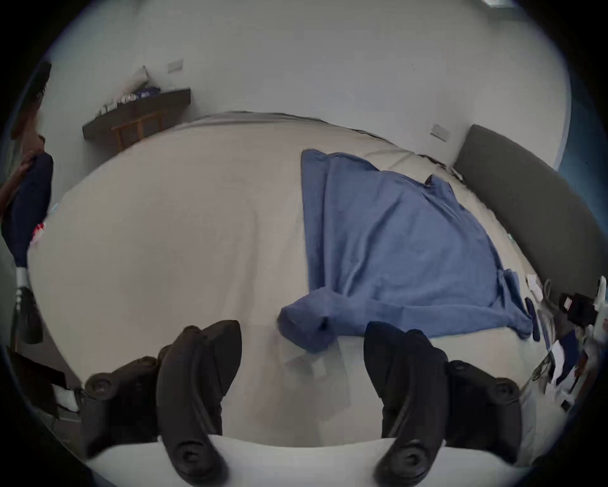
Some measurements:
Which sits closer to the camera, the surface at (319, 118) or the surface at (300, 273), in this frame?
The surface at (300, 273).
How far does the surface at (233, 238) lie from the point of view of this shot? No need to be exact.
9 inches.
In three-dimensional space, how far apart are the surface at (433, 171) and the surface at (233, 238)? No need to be exact.
44 inches.
Tell which is farther away: the surface at (449, 221) or the surface at (315, 90).
The surface at (315, 90).
Estimate, in the real 3D scene, the distance from the surface at (222, 297) to the surface at (449, 221). No need to be exact.
21 inches.
Find the distance between the surface at (222, 297) and the camera. No need to be exact.
6 inches.
